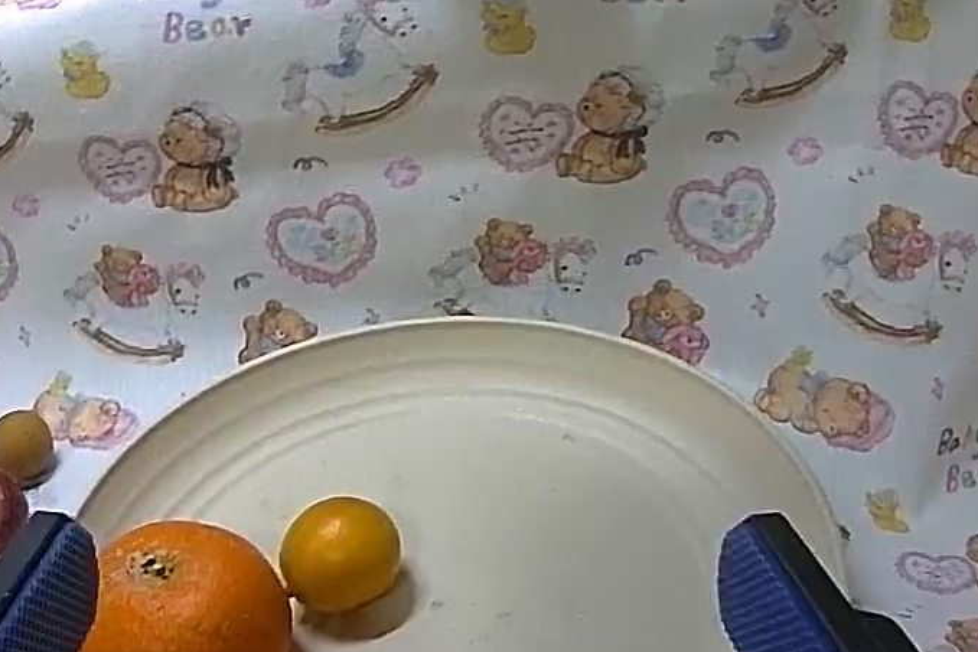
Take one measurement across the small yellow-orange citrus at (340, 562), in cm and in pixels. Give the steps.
Actual size ~ 3.0 cm
Endpoints: (340, 495), (340, 615)
Apparent size = 615 - 495 = 120 px
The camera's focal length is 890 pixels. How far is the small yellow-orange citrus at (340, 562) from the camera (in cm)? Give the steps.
Distance = focal length * actual size / apparent size = 890 * 3.0 / 120 = 22.2 cm
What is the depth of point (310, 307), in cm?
30.6
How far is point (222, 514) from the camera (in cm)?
25.2
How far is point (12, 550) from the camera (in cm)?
9.4
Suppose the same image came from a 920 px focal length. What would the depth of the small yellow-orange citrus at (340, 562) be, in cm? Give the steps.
Distance = focal length * actual size / apparent size = 920 * 3.0 / 120 = 23.0 cm
